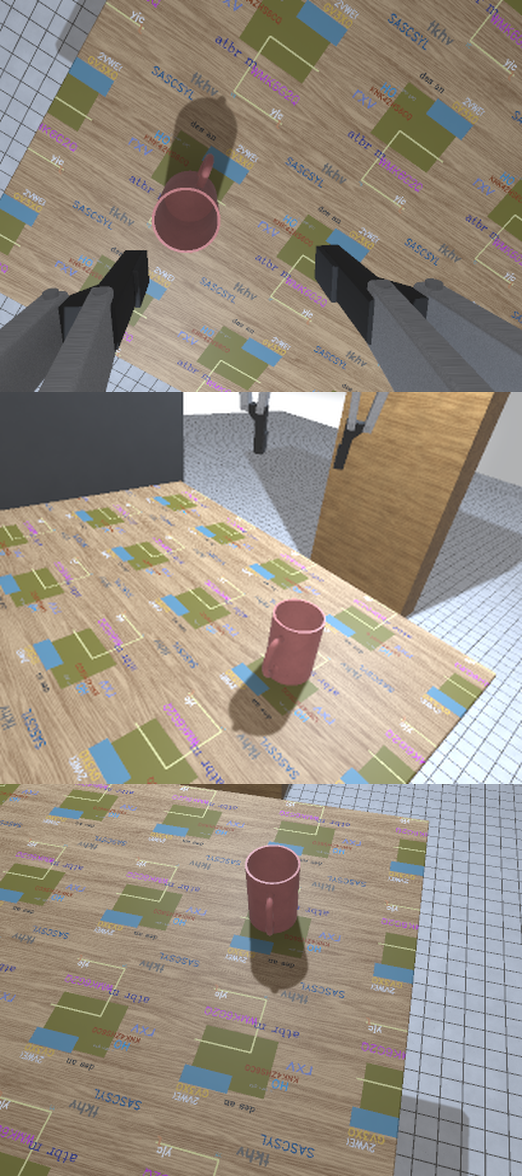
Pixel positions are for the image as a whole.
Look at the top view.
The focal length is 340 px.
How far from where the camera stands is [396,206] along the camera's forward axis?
1.755ft

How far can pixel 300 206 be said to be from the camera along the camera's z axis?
0.51 metres

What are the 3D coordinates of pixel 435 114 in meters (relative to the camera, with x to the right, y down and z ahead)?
(0.232, -0.113, 0.510)

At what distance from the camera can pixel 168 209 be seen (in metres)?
0.47

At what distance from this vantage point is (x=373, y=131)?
50.1 centimetres

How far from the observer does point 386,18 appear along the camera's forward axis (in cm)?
46.7

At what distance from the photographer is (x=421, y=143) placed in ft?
1.70

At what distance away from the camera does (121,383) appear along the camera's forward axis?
4.167ft

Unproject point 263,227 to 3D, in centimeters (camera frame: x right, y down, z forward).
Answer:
(0.0, 4.7, 50.9)

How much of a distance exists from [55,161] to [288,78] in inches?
13.42

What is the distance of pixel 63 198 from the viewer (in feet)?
1.47
